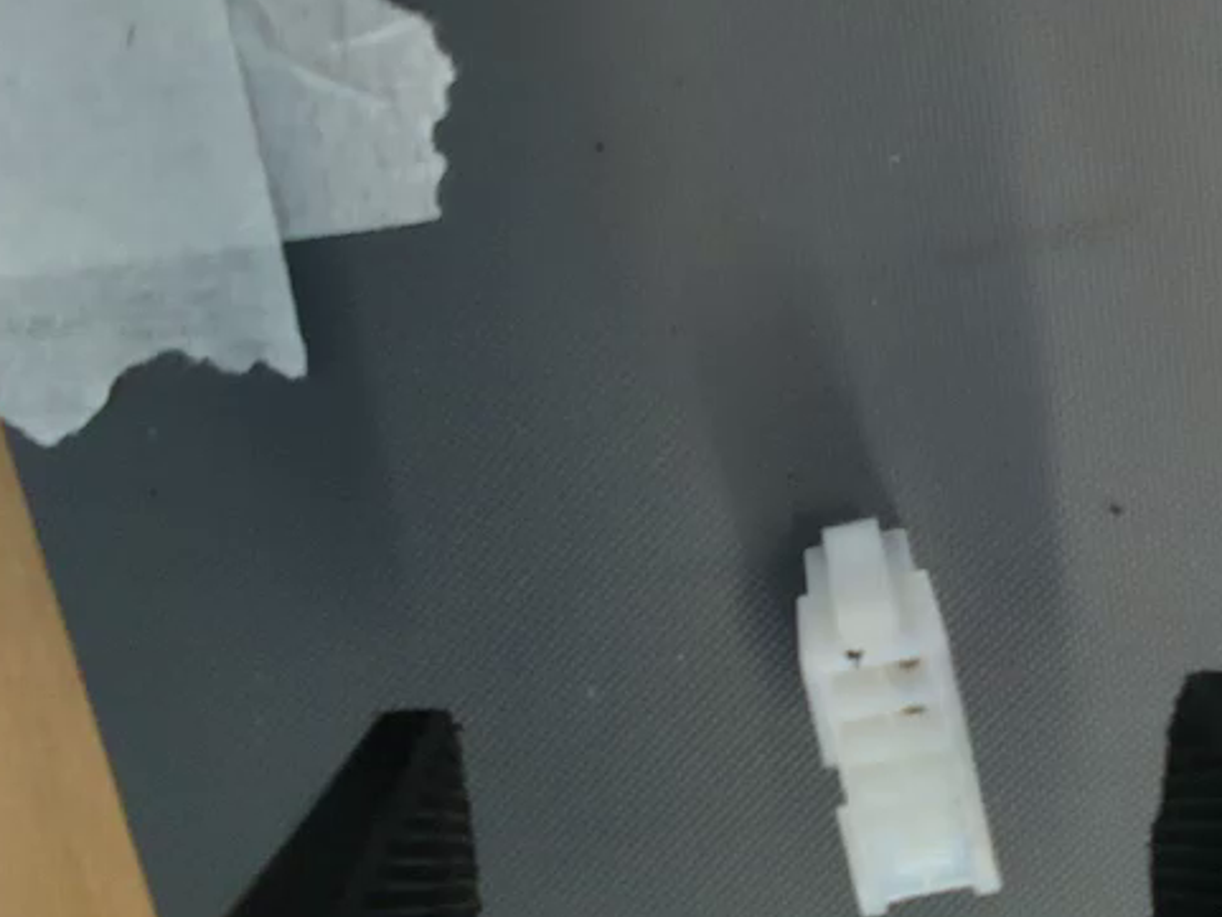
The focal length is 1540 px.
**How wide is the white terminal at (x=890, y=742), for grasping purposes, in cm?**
1.2

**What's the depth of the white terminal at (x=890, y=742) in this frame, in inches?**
4.9

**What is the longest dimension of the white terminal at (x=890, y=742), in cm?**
3.2

